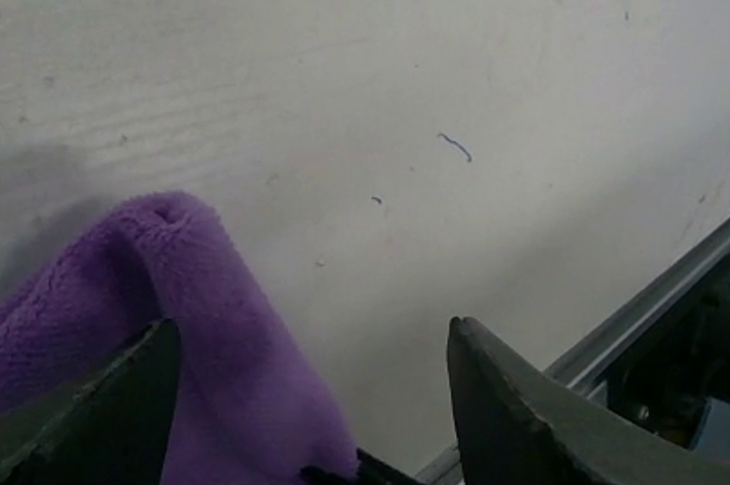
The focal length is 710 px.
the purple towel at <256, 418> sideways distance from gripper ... Left 19 millimetres.
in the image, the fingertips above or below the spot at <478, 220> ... Below.
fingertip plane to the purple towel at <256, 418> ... 7 millimetres.
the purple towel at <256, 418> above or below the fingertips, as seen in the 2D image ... Below.
